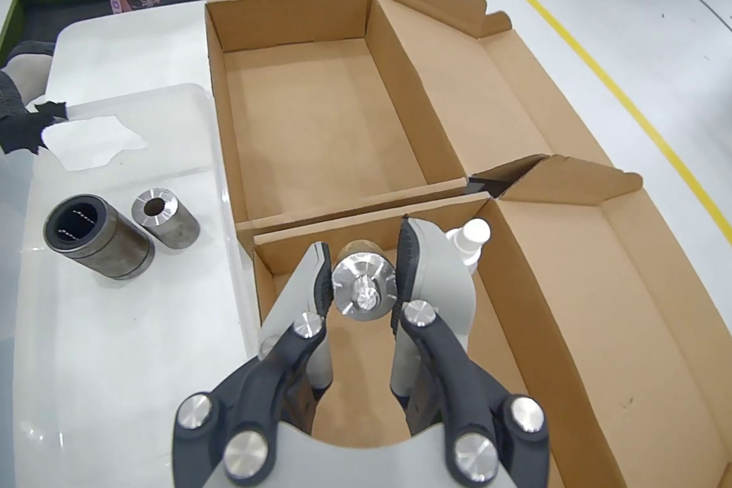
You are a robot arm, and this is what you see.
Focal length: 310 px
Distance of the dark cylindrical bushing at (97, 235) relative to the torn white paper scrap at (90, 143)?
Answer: 0.104 metres.
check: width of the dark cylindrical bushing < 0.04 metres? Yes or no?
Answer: No.
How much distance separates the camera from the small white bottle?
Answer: 0.175 metres.
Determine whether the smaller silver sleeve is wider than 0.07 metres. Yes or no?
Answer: No.
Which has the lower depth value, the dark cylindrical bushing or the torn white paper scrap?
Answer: The dark cylindrical bushing.
